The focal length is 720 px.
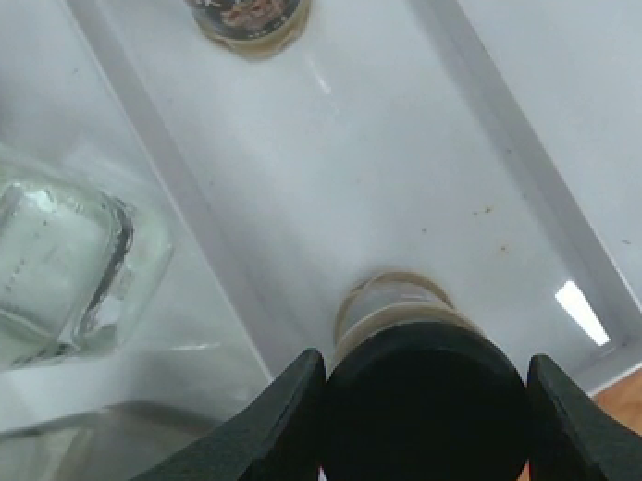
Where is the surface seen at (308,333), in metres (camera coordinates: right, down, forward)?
(-0.004, 0.031, 0.242)

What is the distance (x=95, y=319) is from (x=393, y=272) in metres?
0.094

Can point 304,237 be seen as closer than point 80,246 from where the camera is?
No

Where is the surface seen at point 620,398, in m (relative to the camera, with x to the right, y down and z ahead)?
(0.100, 0.053, 0.227)

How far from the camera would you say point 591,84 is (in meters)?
0.235

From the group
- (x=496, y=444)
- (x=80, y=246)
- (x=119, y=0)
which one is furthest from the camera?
(x=119, y=0)

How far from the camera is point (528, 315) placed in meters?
0.231

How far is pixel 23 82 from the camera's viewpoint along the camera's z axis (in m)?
0.269

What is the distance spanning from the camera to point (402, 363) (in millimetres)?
126

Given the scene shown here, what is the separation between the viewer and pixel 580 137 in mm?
234

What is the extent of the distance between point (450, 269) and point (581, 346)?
1.98 inches

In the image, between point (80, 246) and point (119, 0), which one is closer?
point (80, 246)

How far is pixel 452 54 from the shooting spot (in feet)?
0.799

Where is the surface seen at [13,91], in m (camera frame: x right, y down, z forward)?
(-0.104, -0.051, 0.269)

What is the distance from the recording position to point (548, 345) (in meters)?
0.229

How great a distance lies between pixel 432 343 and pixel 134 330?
0.498 feet

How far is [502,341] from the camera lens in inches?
9.10

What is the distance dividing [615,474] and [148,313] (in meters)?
0.196

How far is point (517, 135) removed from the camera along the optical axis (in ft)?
0.767

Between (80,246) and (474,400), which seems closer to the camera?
(474,400)

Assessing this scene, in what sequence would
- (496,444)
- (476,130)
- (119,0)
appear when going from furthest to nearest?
(119,0) → (476,130) → (496,444)

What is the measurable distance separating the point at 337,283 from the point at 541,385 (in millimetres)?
125
